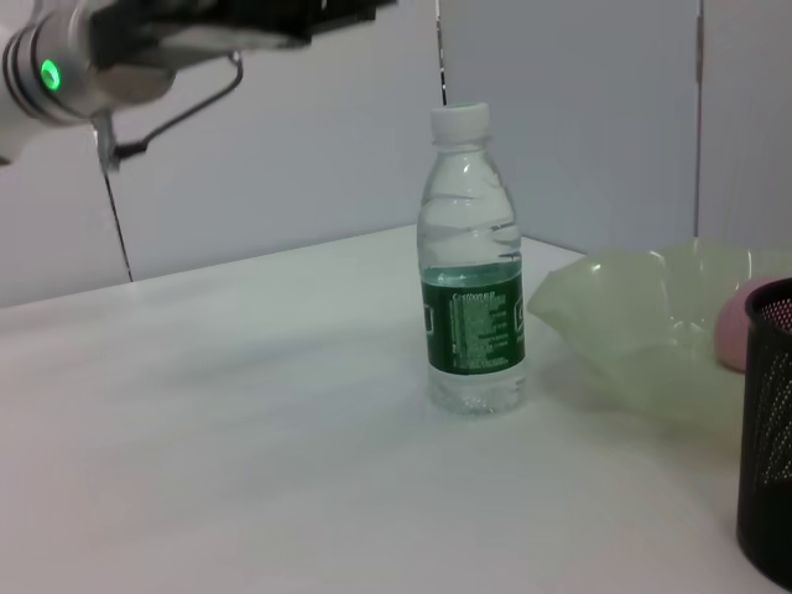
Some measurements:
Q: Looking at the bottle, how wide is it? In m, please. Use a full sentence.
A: The span of the bottle from edge to edge is 0.057 m.
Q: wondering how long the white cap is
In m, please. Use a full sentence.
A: In real life, the white cap is about 0.031 m long.
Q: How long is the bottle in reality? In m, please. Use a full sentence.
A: Tip to tip, the bottle measures about 0.177 m.
